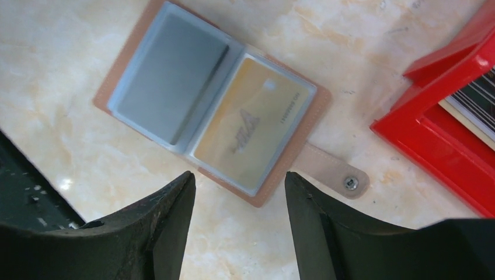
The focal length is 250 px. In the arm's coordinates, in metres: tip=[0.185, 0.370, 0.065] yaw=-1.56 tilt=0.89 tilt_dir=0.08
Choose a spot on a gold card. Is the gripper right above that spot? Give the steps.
Gold card: pixel (265, 102)
Spot straight below the gripper: (246, 170)
Offset right in the image ≈ 0.015 m
Offset up in the image ≈ 0.050 m
Image right, in the arm's axes = (cos(yaw), sin(yaw)) = (cos(-1.56), sin(-1.56)) = (0.011, -1.000)
Image up, in the arm's axes = (-sin(yaw), cos(yaw)) = (1.000, 0.011)
Move = offset right × image right + offset up × image up = 0.015 × (0.011, -1.000) + 0.050 × (1.000, 0.011) = (0.050, -0.014) m
Target = tip + move = (0.185, 0.370) + (0.050, -0.014) = (0.235, 0.356) m
Distance to move = √(0.050² + (-0.014)²) = 0.052 m
Lined up (within 0.02 m)? 0.052 ≥ 0.02, so no
